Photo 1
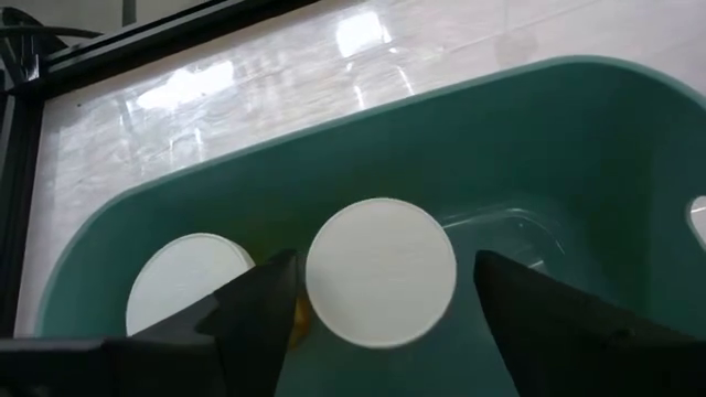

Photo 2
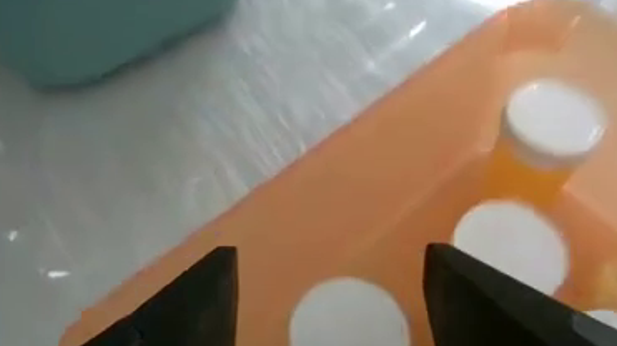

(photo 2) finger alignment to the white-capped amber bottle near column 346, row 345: Right: 0.2 cm / down: 1.8 cm.
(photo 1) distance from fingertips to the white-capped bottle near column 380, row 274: 0.4 cm.
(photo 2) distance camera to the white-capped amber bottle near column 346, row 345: 11.6 cm.
